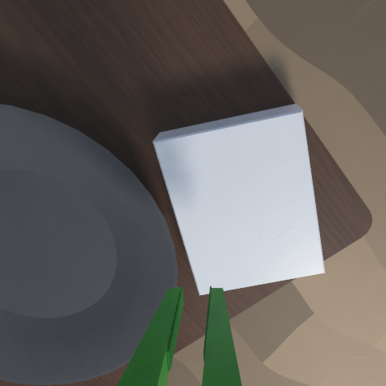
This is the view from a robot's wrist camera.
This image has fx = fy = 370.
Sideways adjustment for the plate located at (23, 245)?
The off-center distance of the plate from the gripper centerline is 10.6 cm to the left.
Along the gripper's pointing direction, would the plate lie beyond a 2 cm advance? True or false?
true
